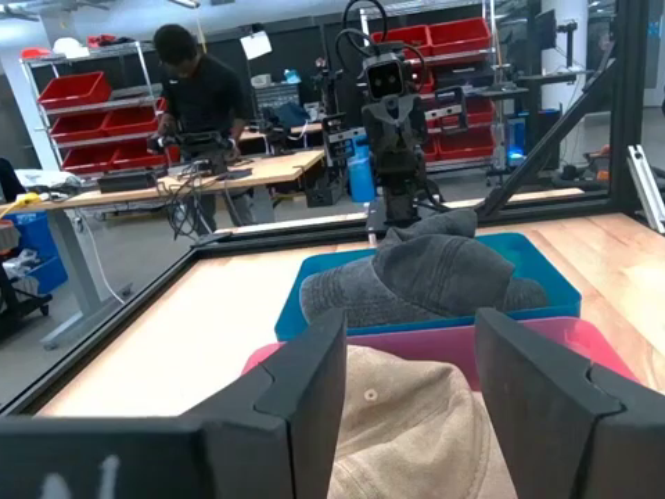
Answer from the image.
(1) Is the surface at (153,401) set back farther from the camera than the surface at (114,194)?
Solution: No.
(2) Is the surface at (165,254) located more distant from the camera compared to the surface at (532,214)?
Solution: Yes.
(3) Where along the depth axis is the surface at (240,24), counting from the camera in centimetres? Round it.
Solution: 479 cm.
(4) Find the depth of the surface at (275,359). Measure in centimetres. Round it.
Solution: 8 cm.
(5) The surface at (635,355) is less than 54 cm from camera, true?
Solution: Yes.
